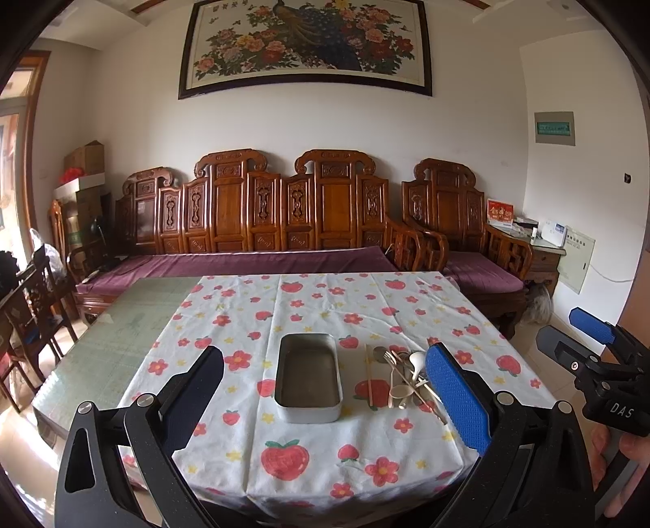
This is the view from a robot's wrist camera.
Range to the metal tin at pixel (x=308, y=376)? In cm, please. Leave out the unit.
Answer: 50.7
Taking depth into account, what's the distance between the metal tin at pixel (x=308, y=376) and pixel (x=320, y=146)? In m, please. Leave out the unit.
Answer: 1.436
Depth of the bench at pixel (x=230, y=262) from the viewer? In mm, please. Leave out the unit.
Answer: 1369
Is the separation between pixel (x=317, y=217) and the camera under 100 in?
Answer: Yes.
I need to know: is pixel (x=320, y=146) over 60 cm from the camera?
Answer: Yes.
